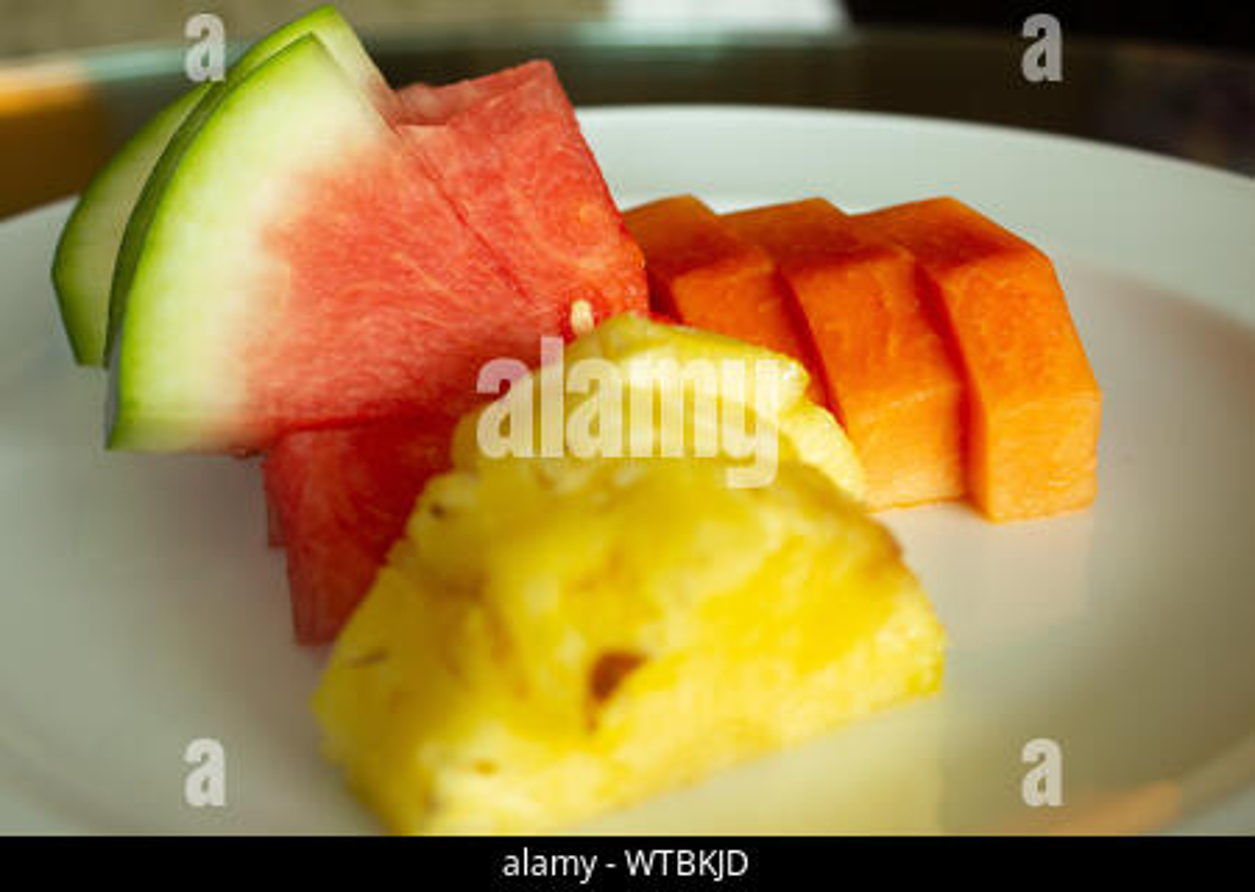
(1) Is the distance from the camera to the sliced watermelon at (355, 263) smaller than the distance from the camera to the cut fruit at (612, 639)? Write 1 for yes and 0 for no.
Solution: 0
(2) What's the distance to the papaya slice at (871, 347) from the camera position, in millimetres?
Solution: I'd say 382 millimetres.
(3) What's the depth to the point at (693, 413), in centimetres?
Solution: Maybe 33 centimetres.
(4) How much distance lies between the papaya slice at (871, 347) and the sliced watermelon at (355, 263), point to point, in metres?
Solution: About 0.08 metres apart.
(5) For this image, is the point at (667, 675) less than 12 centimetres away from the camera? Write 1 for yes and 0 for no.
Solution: 0
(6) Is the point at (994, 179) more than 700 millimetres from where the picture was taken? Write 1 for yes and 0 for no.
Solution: 0
